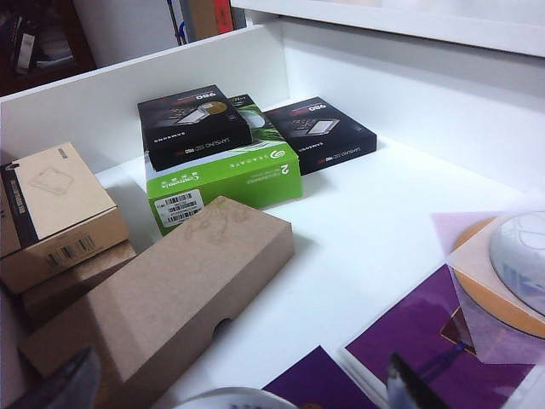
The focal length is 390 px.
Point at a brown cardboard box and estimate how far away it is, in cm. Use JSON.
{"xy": [163, 307], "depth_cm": 25.5}
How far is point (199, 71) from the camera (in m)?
0.49
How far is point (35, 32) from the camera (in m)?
1.68
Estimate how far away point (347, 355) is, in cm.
24.6
